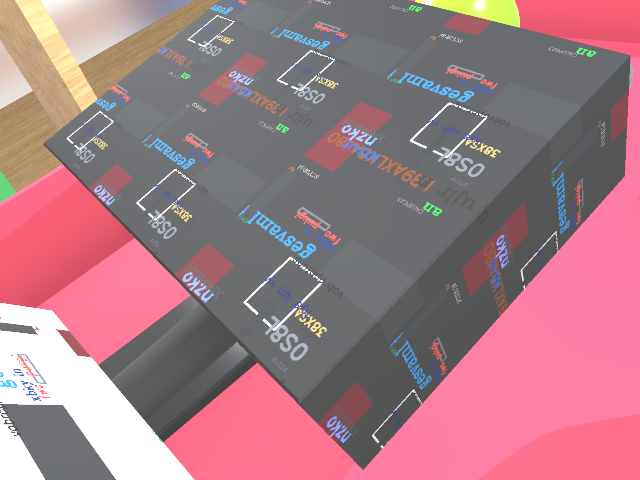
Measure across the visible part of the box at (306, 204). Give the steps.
True span ≈ 15.5 cm
Opposite edges: (203, 306), (493, 21)
Span in the image = √((493 - 203)² + (306 - 21)²) = 407 px
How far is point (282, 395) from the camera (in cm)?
28.4
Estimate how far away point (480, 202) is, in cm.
18.3
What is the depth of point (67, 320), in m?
0.38
